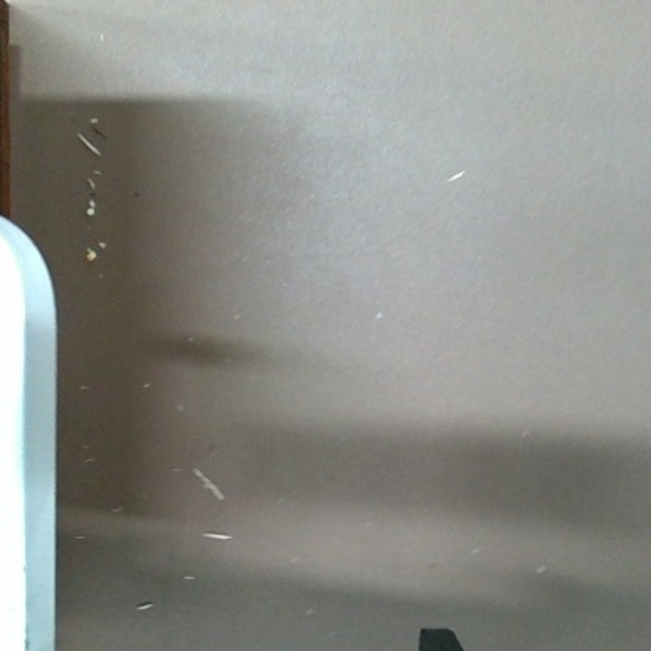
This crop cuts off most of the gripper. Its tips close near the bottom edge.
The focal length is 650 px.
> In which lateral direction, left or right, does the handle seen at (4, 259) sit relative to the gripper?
Pretty sure it's left.
